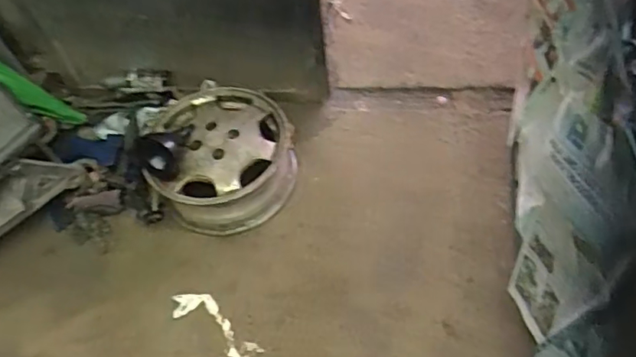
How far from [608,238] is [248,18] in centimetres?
112.0

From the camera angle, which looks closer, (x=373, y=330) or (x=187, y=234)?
(x=373, y=330)

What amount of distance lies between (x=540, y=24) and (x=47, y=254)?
1.317 meters

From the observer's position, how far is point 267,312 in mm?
1341

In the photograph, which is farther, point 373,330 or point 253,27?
point 253,27

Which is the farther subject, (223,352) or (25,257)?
(25,257)

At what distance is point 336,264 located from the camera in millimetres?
1410

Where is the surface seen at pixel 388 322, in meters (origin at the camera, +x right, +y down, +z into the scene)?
(0.169, 0.343, 1.298)

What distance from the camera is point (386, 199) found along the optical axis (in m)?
1.501

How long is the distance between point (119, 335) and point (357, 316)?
56.7cm

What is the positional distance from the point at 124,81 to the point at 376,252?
0.865m

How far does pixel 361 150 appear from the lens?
158.7 cm

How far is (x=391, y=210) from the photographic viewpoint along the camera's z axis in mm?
1481

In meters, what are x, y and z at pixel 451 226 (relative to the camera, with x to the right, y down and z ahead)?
(0.352, 0.127, 1.423)

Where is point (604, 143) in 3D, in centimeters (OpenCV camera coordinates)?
(39.1, -4.8, 72.7)

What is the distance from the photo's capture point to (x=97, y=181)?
149.1 centimetres

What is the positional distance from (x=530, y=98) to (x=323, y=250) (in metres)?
0.659

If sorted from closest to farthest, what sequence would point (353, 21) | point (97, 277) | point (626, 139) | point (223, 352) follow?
point (626, 139) → point (223, 352) → point (97, 277) → point (353, 21)

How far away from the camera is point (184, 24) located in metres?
1.539

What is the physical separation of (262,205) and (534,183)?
73.5 centimetres

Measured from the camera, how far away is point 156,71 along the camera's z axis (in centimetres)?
161.0

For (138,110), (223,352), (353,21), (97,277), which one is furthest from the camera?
(353,21)

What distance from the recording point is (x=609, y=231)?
733 mm
